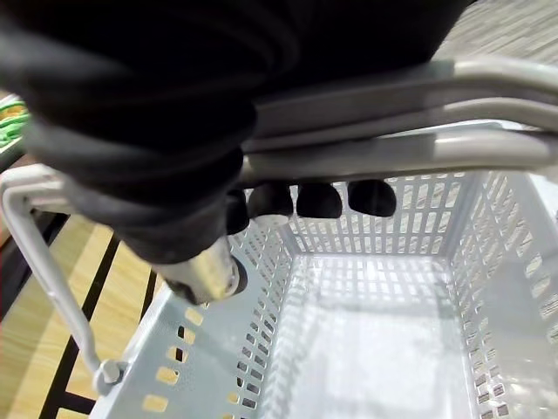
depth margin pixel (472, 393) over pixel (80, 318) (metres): 0.10
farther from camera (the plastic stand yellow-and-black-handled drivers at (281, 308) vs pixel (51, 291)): Can't see any plastic stand yellow-and-black-handled drivers.
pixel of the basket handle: (392, 130)
